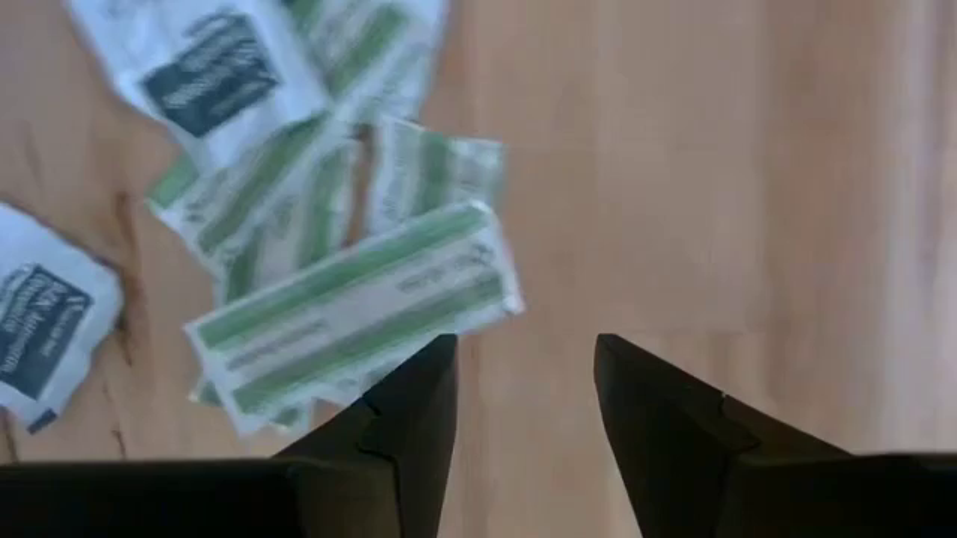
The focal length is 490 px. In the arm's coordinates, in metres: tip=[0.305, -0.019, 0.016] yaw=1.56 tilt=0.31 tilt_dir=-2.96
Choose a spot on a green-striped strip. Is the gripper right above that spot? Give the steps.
Green-striped strip: pixel (181, 177)
Spot straight below the gripper: (531, 329)
Gap right in the picture ≈ -0.097 m
Gap up in the picture ≈ 0.042 m
Picture right, in the arm's axes = (cos(yaw), sin(yaw)) = (cos(1.56), sin(1.56)) = (0.011, 1.000)
Picture up, in the arm's axes = (-sin(yaw), cos(yaw)) = (-1.000, 0.011)
Move = gap right * picture right + gap up * picture up = -0.097 * (0.011, 1.000) + 0.042 * (-1.000, 0.011) = (-0.043, -0.097) m
Target = tip + move = (0.305, -0.019) + (-0.043, -0.097) = (0.262, -0.116) m
Length of the move = sqrt((-0.043)^2 + (-0.097)^2) = 0.106 m
Lined up (within 0.02 m)? 0.106 >= 0.02, so no
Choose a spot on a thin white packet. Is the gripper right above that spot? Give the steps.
Thin white packet: pixel (62, 296)
Spot straight below the gripper: (531, 329)
Gap right in the picture ≈ -0.134 m
Gap up in the picture ≈ 0.009 m
Picture right, in the arm's axes = (cos(yaw), sin(yaw)) = (cos(1.56), sin(1.56)) = (0.011, 1.000)
Picture up, in the arm's axes = (-sin(yaw), cos(yaw)) = (-1.000, 0.011)
Move = gap right * picture right + gap up * picture up = -0.134 * (0.011, 1.000) + 0.009 * (-1.000, 0.011) = (-0.010, -0.134) m
Target = tip + move = (0.305, -0.019) + (-0.010, -0.134) = (0.295, -0.153) m
Length of the move = sqrt((-0.010)^2 + (-0.134)^2) = 0.134 m
Lined up (within 0.02 m)? 0.134 >= 0.02, so no
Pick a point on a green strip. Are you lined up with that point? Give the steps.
Green strip: pixel (426, 316)
Spot straight below the gripper: (531, 329)
Gap right in the picture ≈ -0.029 m
Gap up in the picture ≈ 0.004 m
Picture right, in the arm's axes = (cos(yaw), sin(yaw)) = (cos(1.56), sin(1.56)) = (0.011, 1.000)
Picture up, in the arm's axes = (-sin(yaw), cos(yaw)) = (-1.000, 0.011)
Move = gap right * picture right + gap up * picture up = -0.029 * (0.011, 1.000) + 0.004 * (-1.000, 0.011) = (-0.004, -0.029) m
Target = tip + move = (0.305, -0.019) + (-0.004, -0.029) = (0.301, -0.048) m
Length of the move = sqrt((-0.004)^2 + (-0.029)^2) = 0.029 m
Lined up (within 0.02 m)? 0.029 >= 0.02, so no
